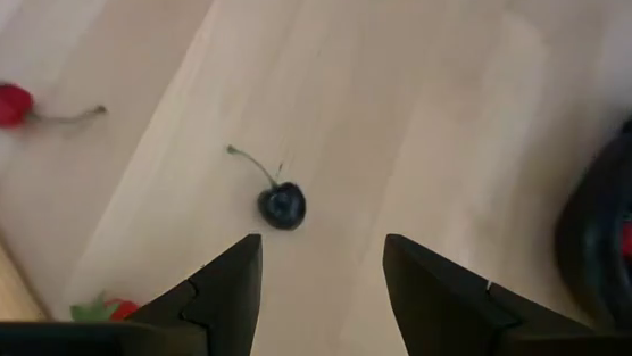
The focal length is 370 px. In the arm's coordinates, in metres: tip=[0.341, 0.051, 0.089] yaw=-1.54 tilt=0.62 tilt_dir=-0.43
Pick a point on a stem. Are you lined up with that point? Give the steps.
Stem: at (233, 150)
Where the gripper would land, going straight down: (247, 252)
Offset right in the image ≈ -0.009 m
Offset up in the image ≈ 0.055 m
Image right, in the arm's axes = (cos(yaw), sin(yaw)) = (cos(-1.54), sin(-1.54)) = (0.031, -1.000)
Image up, in the arm's axes = (-sin(yaw), cos(yaw)) = (1.000, 0.031)
Move = offset right · image right + offset up · image up = -0.009 · (0.031, -1.000) + 0.055 · (1.000, 0.031) = (0.055, 0.011) m
Goal = tip + move = (0.341, 0.051) + (0.055, 0.011) = (0.396, 0.062) m
Distance to move = √(0.055² + 0.011²) = 0.056 m
Lined up (within 0.02 m)? 0.056 ≥ 0.02, so no
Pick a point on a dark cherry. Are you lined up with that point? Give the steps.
Dark cherry: at (281, 199)
Where the gripper would land, going straight down: (247, 252)
Offset right in the image ≈ 0.014 m
Offset up in the image ≈ 0.027 m
Image right, in the arm's axes = (cos(yaw), sin(yaw)) = (cos(-1.54), sin(-1.54)) = (0.031, -1.000)
Image up, in the arm's axes = (-sin(yaw), cos(yaw)) = (1.000, 0.031)
Move = offset right · image right + offset up · image up = 0.014 · (0.031, -1.000) + 0.027 · (1.000, 0.031) = (0.027, -0.013) m
Goal = tip + move = (0.341, 0.051) + (0.027, -0.013) = (0.368, 0.038) m
Distance to move = √(0.027² + (-0.013)²) = 0.030 m
Lined up (within 0.02 m)? 0.030 ≥ 0.02, so no
